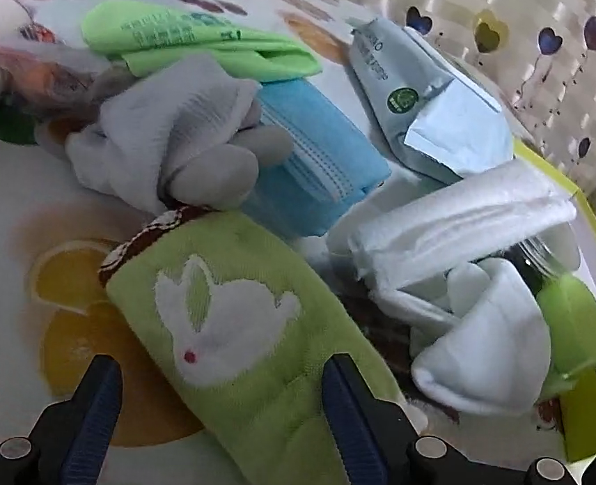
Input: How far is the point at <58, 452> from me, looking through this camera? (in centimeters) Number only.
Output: 6.7
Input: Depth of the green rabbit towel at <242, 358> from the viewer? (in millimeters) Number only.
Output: 116
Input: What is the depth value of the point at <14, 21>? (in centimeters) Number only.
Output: 13.7
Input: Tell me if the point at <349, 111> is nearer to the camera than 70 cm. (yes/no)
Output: Yes.
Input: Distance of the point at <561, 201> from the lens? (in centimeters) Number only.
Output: 16.5
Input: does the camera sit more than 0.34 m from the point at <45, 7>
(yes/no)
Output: No.
